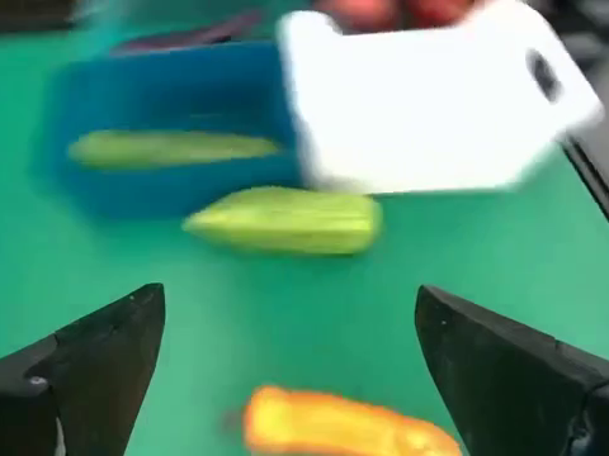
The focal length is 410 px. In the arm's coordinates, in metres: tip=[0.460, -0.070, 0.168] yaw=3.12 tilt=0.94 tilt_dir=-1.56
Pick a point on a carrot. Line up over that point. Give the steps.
Carrot: at (334, 424)
Where the gripper would land: (283, 405)
Gap right in the image ≈ 0.026 m
Gap up in the image ≈ -0.010 m
Image right, in the arm's axes = (cos(yaw), sin(yaw)) = (cos(3.12), sin(3.12)) = (-1.000, 0.022)
Image up, in the arm's axes = (-sin(yaw), cos(yaw)) = (-0.022, -1.000)
Move = gap right × image right + gap up × image up = 0.026 × (-1.000, 0.022) + (-0.010) × (-0.022, -1.000) = (-0.026, 0.011) m
Goal = tip + move = (0.460, -0.070) + (-0.026, 0.011) = (0.434, -0.059) m
Length of the move = √((-0.026)² + 0.011²) = 0.028 m
Already lined up (within 0.02 m)? 0.028 ≥ 0.02, so no
